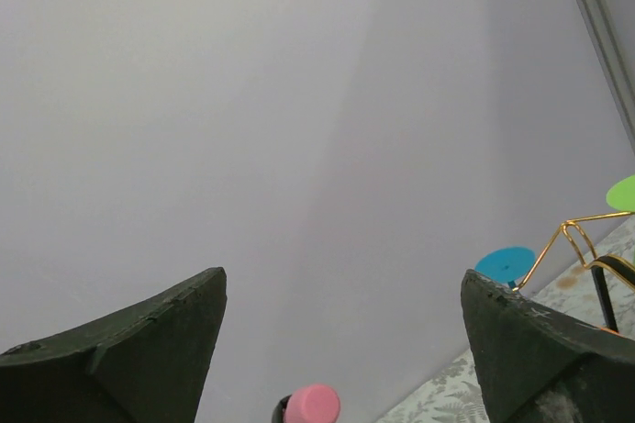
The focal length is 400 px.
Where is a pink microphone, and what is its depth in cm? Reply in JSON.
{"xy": [313, 408], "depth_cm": 33.3}
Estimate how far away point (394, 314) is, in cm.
75.1
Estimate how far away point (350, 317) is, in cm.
72.7
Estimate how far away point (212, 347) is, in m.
0.13
